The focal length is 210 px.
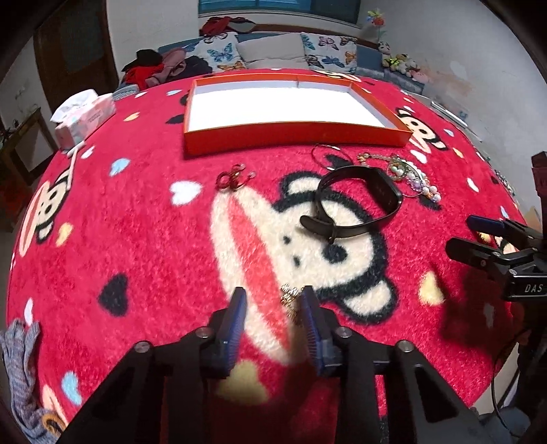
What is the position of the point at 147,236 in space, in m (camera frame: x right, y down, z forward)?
(-0.102, -0.001, 0.147)

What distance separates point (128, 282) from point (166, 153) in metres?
0.149

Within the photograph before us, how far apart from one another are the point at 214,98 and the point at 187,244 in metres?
0.260

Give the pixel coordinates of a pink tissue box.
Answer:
(85, 114)

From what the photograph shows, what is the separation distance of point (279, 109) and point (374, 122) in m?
0.155

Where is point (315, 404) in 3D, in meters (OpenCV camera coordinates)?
(0.025, 0.101, 0.095)

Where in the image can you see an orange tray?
(294, 137)

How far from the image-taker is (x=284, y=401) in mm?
96

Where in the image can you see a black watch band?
(383,191)

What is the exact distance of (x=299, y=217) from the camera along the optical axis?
0.163 meters

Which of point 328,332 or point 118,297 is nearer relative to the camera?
point 328,332

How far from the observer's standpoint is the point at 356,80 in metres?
0.410

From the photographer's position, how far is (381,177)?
0.555ft

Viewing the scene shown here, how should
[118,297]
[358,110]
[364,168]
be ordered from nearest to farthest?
[118,297] < [364,168] < [358,110]

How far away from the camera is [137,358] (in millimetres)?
55

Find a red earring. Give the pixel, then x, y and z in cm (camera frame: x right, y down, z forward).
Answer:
[232,178], at (-3.4, -4.9, 16.7)

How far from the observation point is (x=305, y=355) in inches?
4.42

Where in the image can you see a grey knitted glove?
[21, 359]

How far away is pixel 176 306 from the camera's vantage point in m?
0.122

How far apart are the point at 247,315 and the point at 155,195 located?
0.135 metres

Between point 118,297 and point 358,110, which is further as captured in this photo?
point 358,110

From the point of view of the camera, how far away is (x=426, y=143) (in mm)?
276
